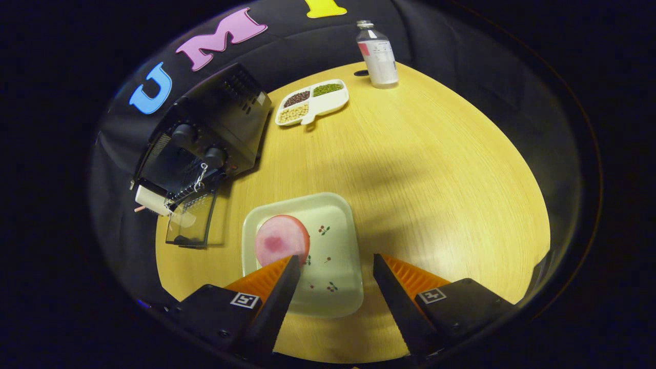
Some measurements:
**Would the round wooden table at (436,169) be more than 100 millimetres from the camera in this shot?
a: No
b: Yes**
b: Yes

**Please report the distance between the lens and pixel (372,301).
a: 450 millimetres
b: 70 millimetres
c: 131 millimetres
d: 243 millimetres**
c: 131 millimetres

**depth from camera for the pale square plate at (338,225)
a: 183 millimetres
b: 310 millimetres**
a: 183 millimetres

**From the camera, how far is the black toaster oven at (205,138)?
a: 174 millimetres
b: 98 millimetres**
a: 174 millimetres

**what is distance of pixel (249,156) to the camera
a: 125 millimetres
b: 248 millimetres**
b: 248 millimetres

